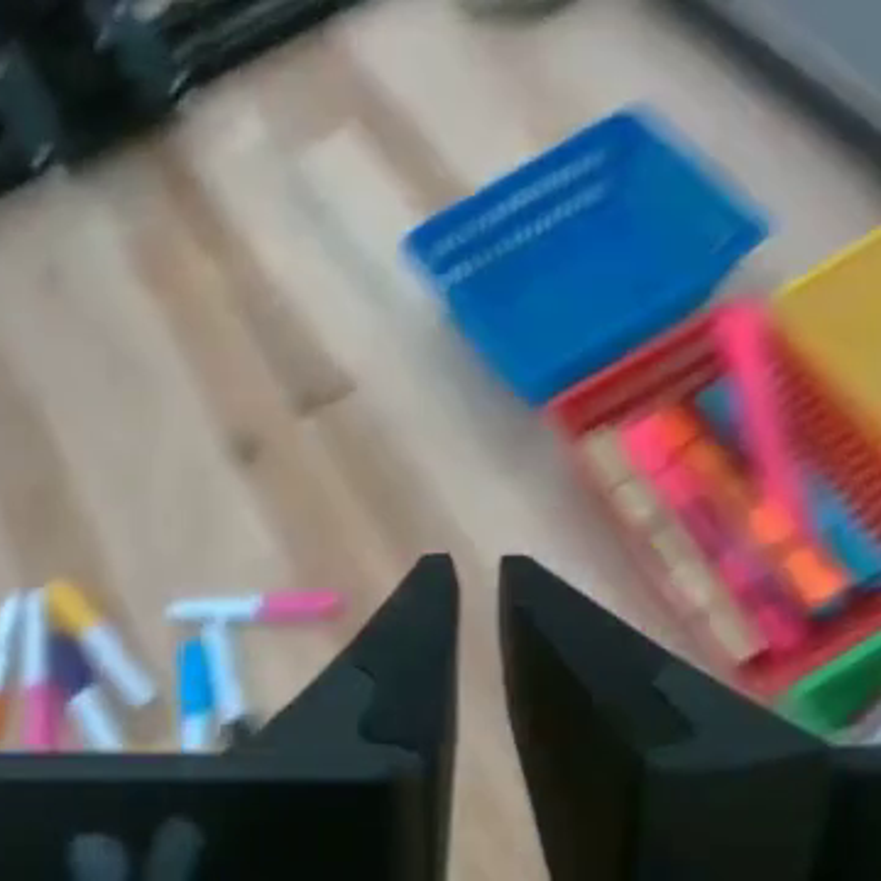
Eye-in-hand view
**Question:** Does the right side of the frame lie nearer to the blue bin at <583, 253> than the left side does?
**Answer:** yes

**Question:** Which side edge, left or right, could the blue bin at <583, 253> reach with the shorter sideways trip?
**Answer:** right

